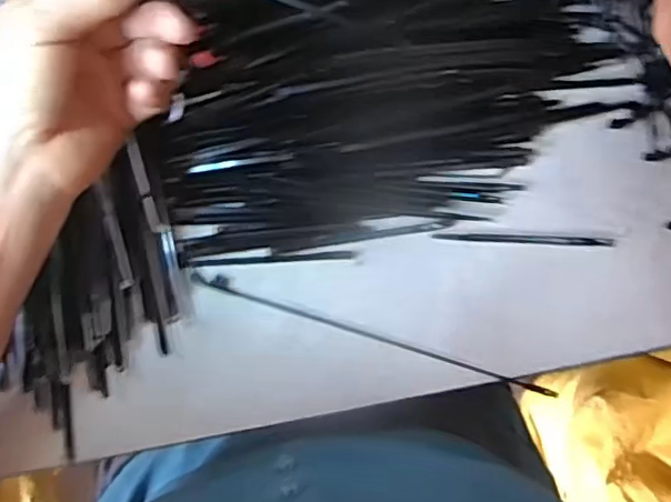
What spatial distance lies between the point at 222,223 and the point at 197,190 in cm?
2.2

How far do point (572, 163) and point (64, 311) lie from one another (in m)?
0.28

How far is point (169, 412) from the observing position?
35.4 cm

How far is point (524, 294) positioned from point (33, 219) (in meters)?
0.25

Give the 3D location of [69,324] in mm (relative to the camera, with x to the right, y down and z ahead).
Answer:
(-136, 38, 345)

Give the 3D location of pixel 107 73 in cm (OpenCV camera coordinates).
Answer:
(-10.2, -7.9, 30.2)

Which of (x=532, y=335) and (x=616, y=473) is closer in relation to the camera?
(x=532, y=335)

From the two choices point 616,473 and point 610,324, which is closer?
point 610,324

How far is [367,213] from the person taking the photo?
36.4 centimetres

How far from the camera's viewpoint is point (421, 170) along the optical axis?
364mm

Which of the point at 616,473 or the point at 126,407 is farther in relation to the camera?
the point at 616,473

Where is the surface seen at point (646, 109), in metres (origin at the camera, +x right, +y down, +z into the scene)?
(0.169, -0.077, 0.369)

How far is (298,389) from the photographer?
14.09 inches

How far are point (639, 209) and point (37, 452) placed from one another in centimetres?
34.2

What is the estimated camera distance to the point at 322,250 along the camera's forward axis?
1.187ft

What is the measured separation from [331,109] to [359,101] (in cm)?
1.5

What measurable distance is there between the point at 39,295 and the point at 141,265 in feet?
0.17

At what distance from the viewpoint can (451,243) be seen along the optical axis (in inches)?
14.30

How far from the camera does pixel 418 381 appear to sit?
35.9 centimetres

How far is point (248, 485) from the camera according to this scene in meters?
0.32

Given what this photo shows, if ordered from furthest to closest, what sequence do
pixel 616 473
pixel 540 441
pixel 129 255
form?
pixel 540 441 → pixel 616 473 → pixel 129 255

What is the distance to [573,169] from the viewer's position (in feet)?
1.21

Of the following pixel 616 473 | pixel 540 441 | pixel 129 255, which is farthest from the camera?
pixel 540 441
